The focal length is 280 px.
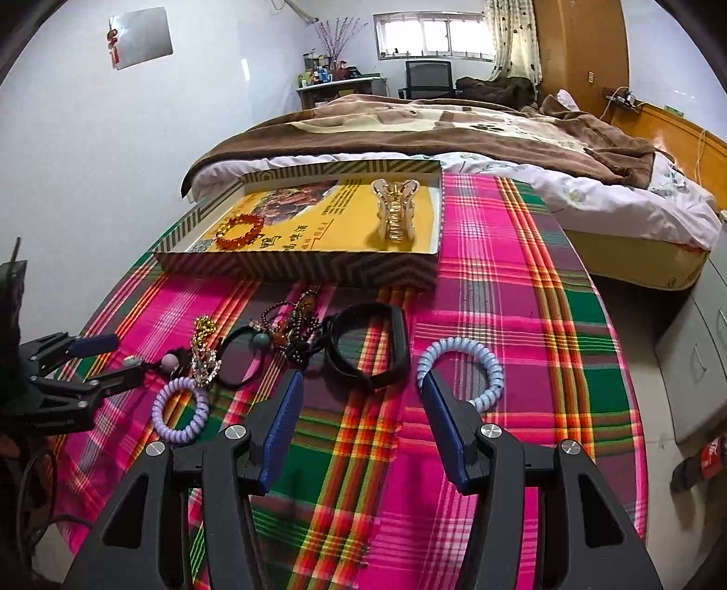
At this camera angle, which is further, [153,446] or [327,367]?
[327,367]

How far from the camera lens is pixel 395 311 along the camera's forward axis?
18.6 cm

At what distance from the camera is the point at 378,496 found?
11.7 cm

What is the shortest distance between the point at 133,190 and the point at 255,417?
5.155ft

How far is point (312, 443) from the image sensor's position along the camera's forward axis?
142 mm

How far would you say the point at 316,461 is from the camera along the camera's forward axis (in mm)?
134

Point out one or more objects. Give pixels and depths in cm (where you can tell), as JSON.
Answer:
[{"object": "shallow striped box", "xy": [294, 268], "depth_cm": 23.5}, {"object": "purple coil band", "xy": [181, 409]}, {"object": "pale blue coil band", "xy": [462, 372]}, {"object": "black band", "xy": [367, 344]}, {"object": "red bead bracelet", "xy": [239, 230]}]

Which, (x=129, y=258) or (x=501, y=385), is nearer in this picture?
(x=501, y=385)

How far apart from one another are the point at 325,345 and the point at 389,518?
0.364 feet

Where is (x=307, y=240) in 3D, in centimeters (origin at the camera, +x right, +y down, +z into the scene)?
(-5.8, -5.8, 29.0)

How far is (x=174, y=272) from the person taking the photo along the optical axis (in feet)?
0.944

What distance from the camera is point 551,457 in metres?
0.062

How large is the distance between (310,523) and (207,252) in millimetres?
243

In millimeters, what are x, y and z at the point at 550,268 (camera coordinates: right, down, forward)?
(176, -26, 224)

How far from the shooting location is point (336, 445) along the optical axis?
0.460ft

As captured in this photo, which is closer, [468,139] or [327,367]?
[327,367]

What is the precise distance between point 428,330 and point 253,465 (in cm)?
15.0

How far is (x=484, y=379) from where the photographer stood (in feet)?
0.521
